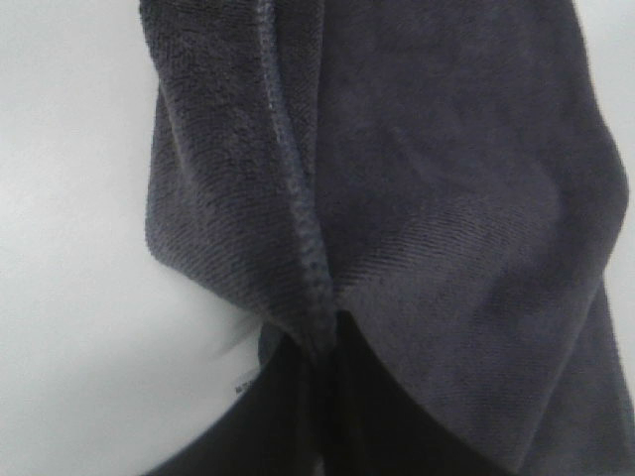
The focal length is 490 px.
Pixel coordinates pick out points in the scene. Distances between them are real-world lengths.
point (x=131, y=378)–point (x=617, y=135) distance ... 9 inches
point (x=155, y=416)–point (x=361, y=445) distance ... 4 inches
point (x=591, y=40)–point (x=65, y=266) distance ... 10 inches
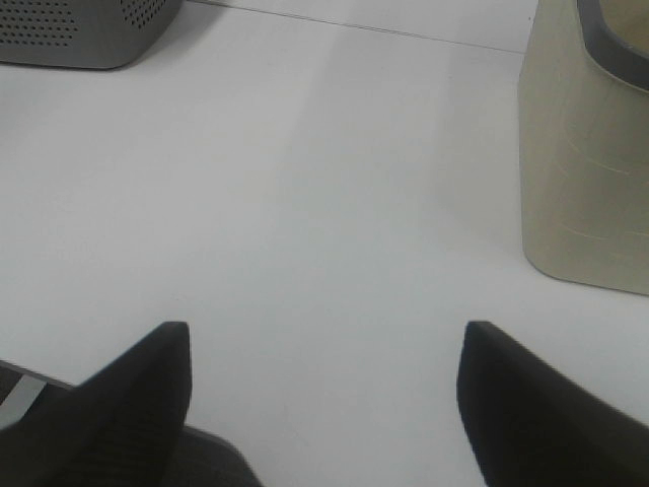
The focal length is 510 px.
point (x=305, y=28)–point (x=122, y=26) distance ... 9 inches
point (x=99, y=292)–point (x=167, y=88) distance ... 11 inches
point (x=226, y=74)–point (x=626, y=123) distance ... 17 inches
